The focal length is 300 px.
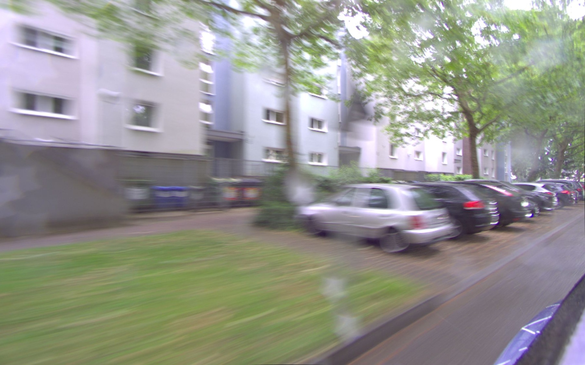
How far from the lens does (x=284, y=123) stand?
9.96 m

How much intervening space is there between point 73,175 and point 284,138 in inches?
242

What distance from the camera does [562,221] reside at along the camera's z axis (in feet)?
37.0

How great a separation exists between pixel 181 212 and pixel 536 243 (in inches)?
447

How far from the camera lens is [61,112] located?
54.0ft

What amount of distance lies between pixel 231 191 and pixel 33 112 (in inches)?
365

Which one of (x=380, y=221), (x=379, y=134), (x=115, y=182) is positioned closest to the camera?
(x=380, y=221)

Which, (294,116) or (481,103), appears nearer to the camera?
(294,116)

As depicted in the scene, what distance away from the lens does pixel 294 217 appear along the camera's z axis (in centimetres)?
874

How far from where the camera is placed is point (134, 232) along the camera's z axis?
7.79 metres

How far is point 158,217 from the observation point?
11.1 m

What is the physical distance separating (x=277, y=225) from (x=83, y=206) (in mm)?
5528

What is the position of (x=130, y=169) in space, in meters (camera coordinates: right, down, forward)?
(-6.75, -0.40, 12.91)

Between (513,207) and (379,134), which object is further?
(379,134)

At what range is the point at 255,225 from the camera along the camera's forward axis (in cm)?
878

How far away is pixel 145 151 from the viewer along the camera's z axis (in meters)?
14.9

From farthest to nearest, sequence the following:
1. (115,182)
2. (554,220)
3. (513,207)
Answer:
(554,220)
(115,182)
(513,207)

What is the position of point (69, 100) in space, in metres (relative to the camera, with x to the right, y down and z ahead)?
(-10.26, -3.56, 14.16)

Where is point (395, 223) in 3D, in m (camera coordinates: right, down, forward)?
(2.18, 0.86, 6.15)

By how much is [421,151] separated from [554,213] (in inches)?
941

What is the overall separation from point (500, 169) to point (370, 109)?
57.3 meters

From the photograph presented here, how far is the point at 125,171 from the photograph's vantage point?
42.0 feet

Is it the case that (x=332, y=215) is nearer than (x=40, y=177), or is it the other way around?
(x=332, y=215)
